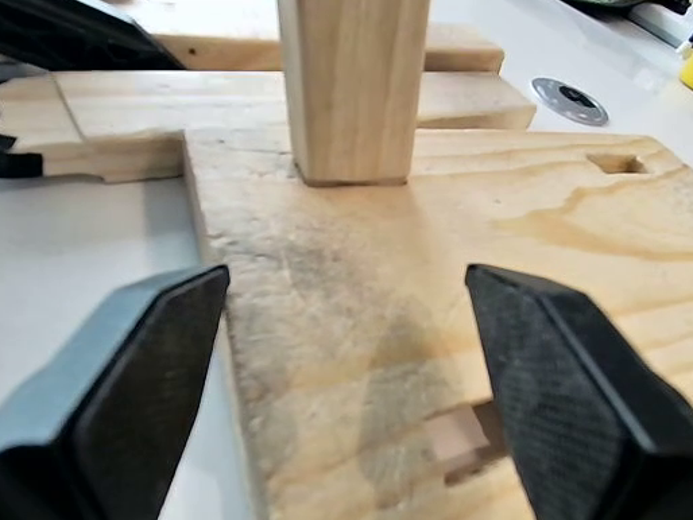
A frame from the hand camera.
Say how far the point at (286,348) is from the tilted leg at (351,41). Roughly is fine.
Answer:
82 millimetres
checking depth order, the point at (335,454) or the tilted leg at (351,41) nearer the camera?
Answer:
the point at (335,454)
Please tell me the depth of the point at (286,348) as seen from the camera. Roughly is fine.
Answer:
90 millimetres
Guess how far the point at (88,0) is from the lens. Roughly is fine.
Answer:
143 millimetres
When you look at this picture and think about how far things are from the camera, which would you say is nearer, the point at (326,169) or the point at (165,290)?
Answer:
the point at (165,290)
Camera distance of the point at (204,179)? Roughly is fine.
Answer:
121 millimetres
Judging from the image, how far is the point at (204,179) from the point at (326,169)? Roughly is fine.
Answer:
37 millimetres
